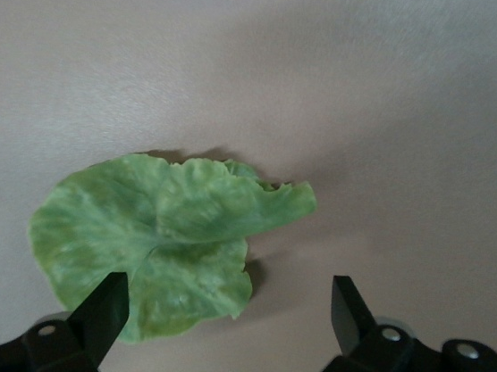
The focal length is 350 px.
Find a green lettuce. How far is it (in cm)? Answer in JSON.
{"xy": [159, 239], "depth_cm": 17.9}
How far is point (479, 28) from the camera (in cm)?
16.1
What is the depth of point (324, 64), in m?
0.17
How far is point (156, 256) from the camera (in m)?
0.18
